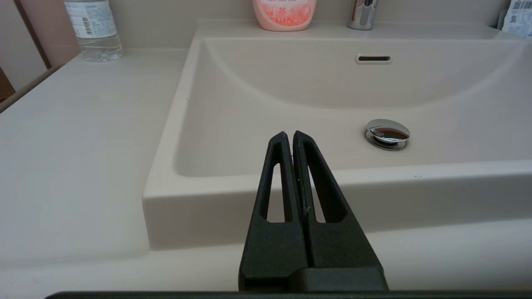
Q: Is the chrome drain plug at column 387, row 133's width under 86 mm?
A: Yes
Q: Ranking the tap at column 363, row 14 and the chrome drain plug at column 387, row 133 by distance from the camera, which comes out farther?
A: The tap
